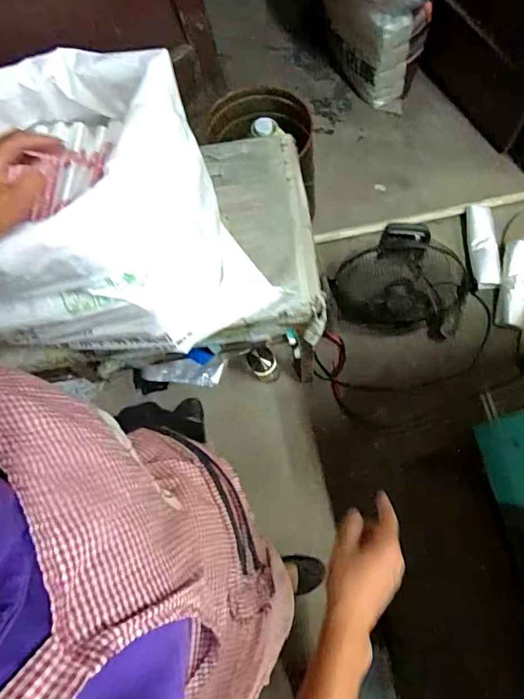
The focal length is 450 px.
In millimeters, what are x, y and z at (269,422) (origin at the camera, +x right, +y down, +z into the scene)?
(33, 204, 1284)

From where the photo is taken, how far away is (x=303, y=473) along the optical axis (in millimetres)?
1219

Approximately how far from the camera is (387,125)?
1472 millimetres

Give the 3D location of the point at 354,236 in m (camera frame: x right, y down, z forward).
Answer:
(0.295, -0.356, 1.358)

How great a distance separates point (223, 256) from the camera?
79.0 centimetres

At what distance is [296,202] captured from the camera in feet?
2.764

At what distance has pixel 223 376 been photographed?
52.11 inches

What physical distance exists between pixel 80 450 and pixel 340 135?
1.488 m

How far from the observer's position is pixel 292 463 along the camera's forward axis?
123.5cm

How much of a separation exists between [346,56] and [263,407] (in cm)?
117.1

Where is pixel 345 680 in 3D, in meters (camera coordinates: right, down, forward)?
(0.068, 0.258, 0.350)

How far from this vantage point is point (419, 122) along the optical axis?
4.731 ft

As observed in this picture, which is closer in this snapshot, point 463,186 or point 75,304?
point 75,304

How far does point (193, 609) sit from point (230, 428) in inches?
39.85

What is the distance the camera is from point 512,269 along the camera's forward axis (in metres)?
1.210

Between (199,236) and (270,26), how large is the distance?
1436 mm

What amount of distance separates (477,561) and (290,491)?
0.488 m

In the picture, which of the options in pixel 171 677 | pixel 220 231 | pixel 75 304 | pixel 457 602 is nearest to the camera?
pixel 171 677

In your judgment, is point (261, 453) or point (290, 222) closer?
point (290, 222)

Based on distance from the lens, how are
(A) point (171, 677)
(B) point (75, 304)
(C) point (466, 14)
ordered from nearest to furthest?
(A) point (171, 677) → (B) point (75, 304) → (C) point (466, 14)

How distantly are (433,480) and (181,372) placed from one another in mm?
746

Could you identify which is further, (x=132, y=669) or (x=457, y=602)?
(x=457, y=602)

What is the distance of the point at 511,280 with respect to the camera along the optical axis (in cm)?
120.8
